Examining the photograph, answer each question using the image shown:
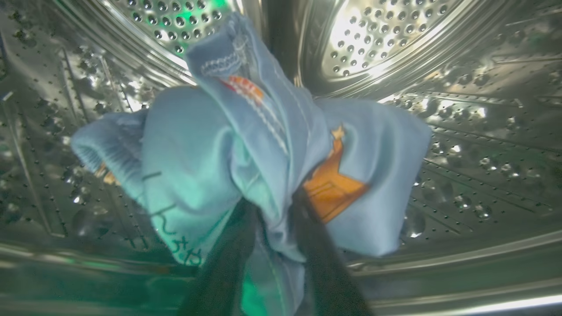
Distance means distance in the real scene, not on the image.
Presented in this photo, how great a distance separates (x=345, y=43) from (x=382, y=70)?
68mm

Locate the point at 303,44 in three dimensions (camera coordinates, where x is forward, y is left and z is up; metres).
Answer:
(0.262, -0.029, 0.155)

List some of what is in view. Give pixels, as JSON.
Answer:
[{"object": "steel drum", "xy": [483, 131]}, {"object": "light blue garment", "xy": [197, 145]}]

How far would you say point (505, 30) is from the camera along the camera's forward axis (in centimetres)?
21.0

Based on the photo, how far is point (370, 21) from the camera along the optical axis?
0.822 ft

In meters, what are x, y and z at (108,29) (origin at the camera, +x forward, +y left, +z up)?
(0.235, 0.197, 0.161)

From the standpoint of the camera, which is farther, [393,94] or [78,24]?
[393,94]

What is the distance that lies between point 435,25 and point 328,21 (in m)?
0.132

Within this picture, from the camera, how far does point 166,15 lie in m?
0.243

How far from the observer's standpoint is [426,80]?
272mm

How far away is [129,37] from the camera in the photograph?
9.84 inches

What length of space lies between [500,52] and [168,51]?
1.267 ft

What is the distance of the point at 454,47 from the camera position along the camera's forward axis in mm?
248

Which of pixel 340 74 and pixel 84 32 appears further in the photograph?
pixel 340 74

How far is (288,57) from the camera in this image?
0.276 meters

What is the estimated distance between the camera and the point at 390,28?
0.257 metres

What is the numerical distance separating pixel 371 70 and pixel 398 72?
0.035 meters
